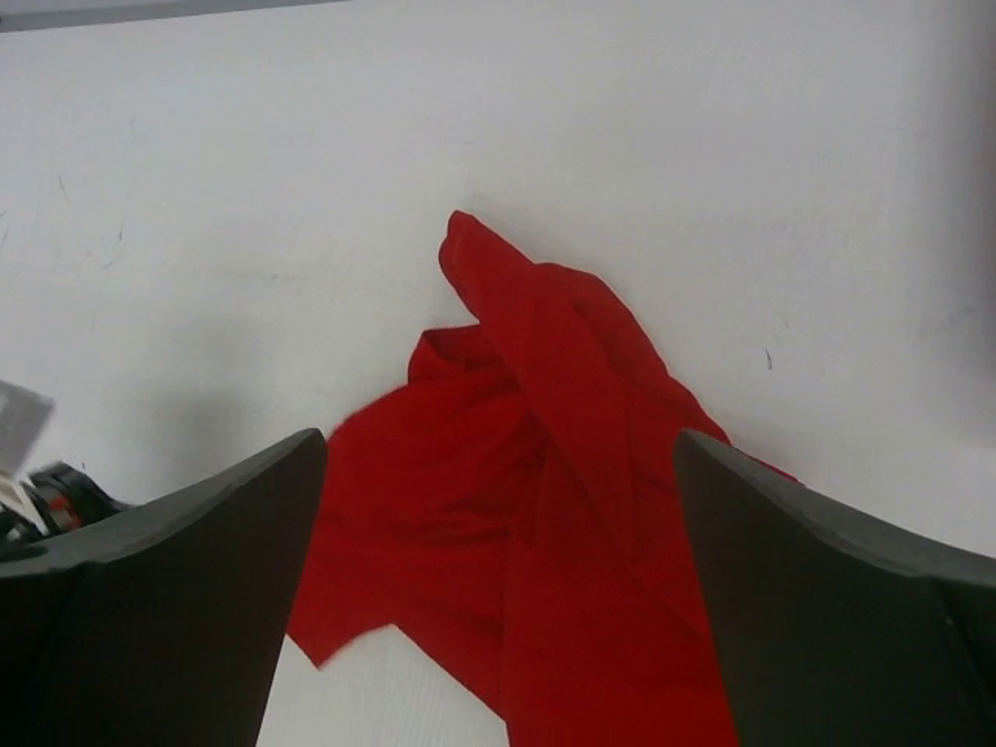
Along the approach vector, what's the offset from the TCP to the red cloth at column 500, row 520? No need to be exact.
9 centimeters
